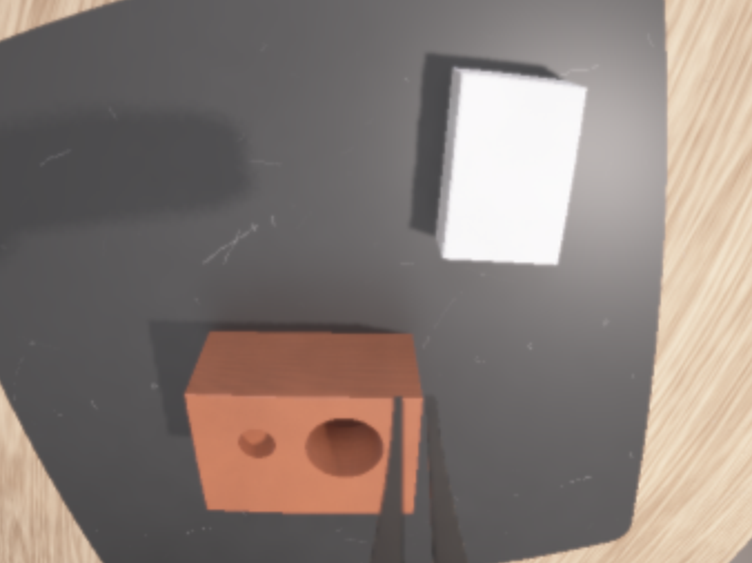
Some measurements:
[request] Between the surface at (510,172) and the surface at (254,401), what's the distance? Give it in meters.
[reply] 0.126 m
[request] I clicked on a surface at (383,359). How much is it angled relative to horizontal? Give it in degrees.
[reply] 90°
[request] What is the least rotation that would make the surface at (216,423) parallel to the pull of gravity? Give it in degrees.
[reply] 90°
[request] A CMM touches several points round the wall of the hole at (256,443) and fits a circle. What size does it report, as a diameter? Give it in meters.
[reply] 0.015 m
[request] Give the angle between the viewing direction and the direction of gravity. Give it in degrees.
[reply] 25°
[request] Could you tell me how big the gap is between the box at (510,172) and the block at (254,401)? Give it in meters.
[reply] 0.046 m
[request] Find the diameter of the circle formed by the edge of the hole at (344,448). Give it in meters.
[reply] 0.031 m
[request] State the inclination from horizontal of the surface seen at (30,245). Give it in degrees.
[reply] 0°
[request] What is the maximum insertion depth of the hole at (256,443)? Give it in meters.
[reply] 0.008 m
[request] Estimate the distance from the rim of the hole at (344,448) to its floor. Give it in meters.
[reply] 0.033 m
